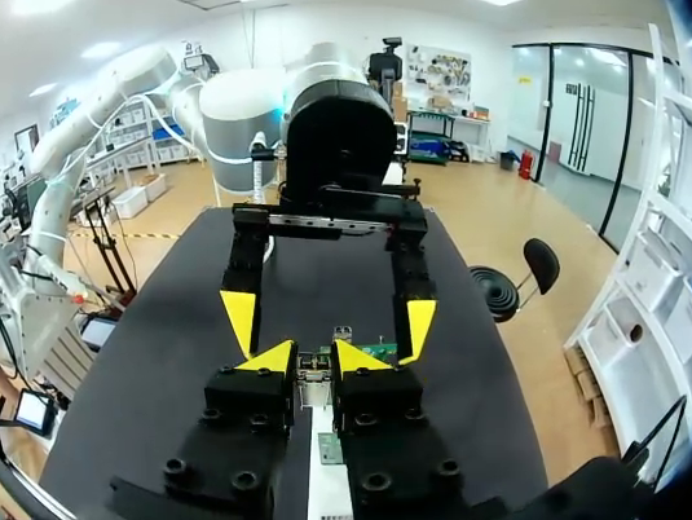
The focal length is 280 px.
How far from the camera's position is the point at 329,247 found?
1.945 ft

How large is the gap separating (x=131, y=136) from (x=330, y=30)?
396.1cm

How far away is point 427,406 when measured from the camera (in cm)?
30.8

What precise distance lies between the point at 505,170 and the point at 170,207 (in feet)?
15.458

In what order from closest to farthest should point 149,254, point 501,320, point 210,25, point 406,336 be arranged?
point 406,336 → point 501,320 → point 149,254 → point 210,25

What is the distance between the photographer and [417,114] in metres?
3.375

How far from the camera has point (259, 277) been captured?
0.501ft

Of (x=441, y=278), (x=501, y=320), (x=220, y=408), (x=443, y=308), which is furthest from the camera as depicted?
(x=501, y=320)

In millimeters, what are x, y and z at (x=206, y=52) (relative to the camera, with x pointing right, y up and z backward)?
(-2040, 3116, -2807)

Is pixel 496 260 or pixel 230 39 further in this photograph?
pixel 230 39

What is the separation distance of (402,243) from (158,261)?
2.130m

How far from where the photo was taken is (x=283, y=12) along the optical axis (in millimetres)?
2593

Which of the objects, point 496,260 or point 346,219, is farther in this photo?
point 496,260

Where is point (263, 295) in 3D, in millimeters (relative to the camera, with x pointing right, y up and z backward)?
(-146, -65, -469)

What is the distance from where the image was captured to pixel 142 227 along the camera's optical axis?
7.076 feet

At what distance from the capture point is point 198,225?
656 millimetres

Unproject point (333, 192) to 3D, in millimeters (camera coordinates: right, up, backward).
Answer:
(-9, 47, -184)

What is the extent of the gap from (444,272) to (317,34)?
4.003m

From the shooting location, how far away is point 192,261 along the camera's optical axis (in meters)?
0.535

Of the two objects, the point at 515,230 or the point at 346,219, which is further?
the point at 515,230

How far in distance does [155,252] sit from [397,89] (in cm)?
313.6

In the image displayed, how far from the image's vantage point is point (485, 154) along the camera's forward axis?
3.851 metres

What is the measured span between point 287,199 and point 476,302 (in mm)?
414
